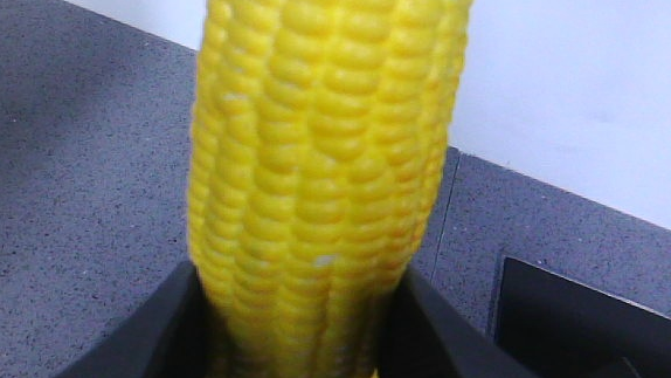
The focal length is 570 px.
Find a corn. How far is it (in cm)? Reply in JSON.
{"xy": [333, 52], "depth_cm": 7.7}
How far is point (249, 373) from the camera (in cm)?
8.1
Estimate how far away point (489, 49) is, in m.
0.445
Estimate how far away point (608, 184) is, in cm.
51.5
